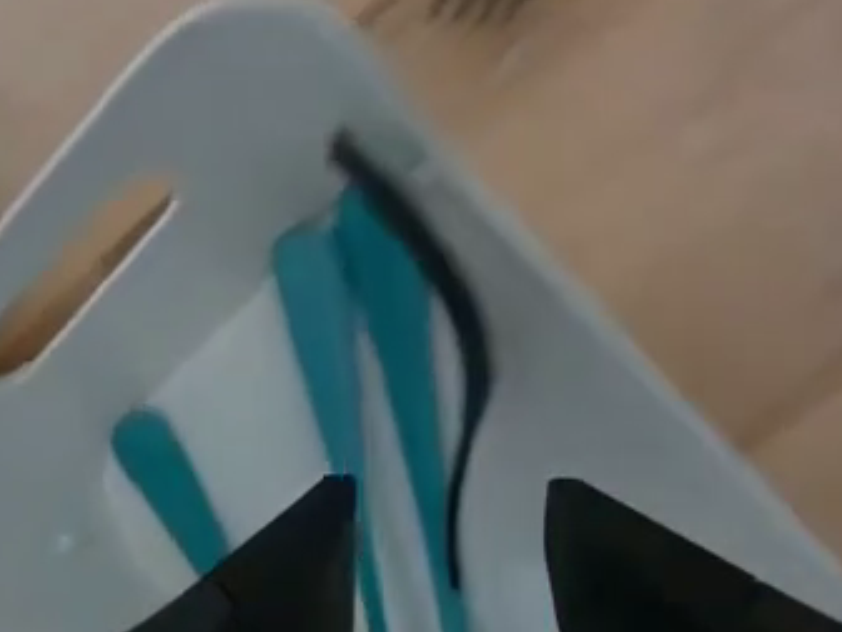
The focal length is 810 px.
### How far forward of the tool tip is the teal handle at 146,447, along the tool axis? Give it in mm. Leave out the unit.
96

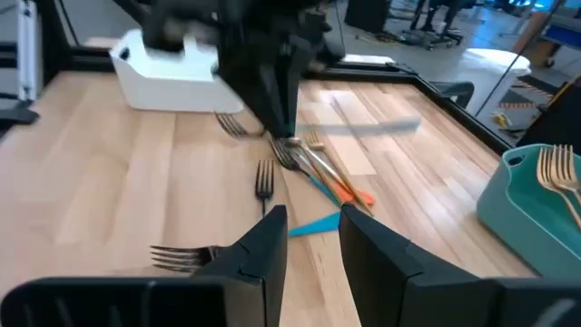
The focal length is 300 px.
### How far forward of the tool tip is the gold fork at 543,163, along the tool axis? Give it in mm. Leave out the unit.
249

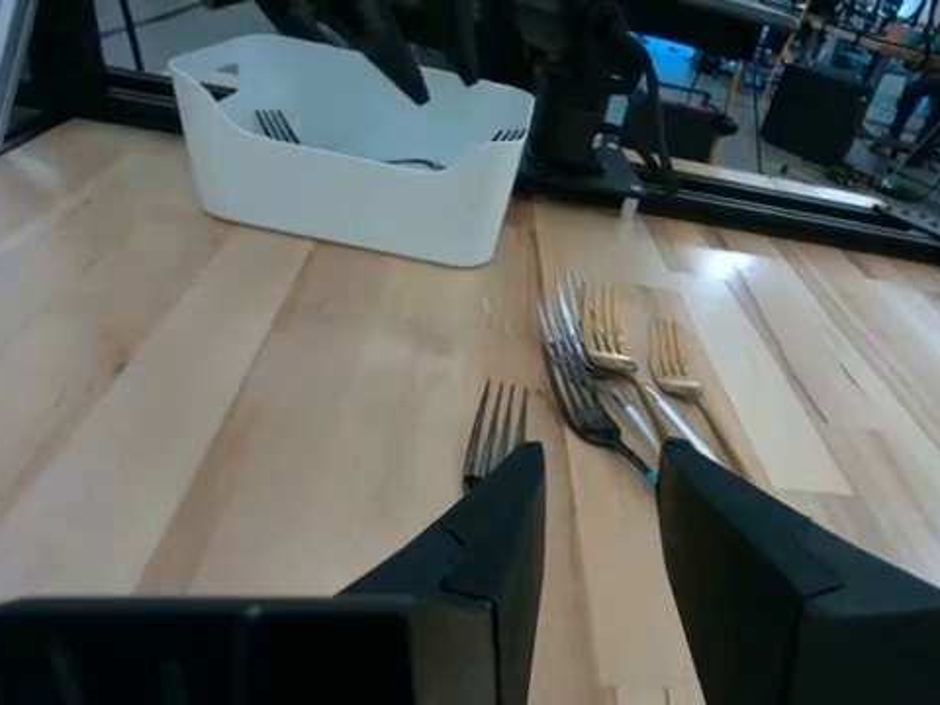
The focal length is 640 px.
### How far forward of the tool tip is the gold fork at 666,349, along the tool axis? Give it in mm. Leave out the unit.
243

